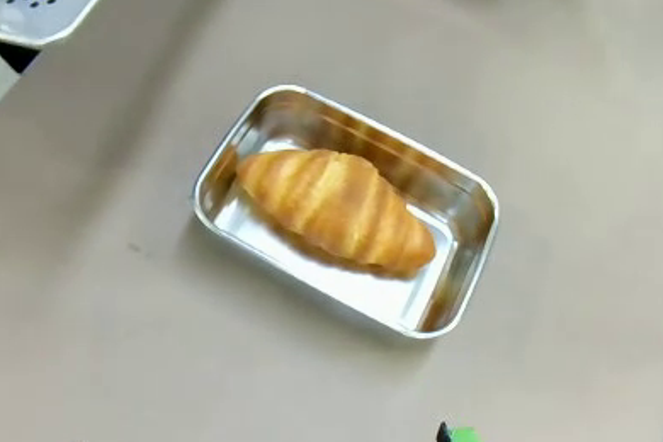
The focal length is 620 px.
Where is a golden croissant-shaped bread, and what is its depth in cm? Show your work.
Pixel: (327, 196)
Edge pixels: (265, 153), (425, 263)
Size in pixels = √((425 − 265)² + (263 − 153)²) = 194 px
Real size ≈ 13.4 cm
Depth = focal length × real size / size in pixels = 620 × 13.4 / 194 = 42.8 cm
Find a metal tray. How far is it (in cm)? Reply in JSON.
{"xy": [451, 199], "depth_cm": 41.8}
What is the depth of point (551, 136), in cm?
48.8
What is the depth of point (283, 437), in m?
0.384
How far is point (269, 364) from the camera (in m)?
0.401
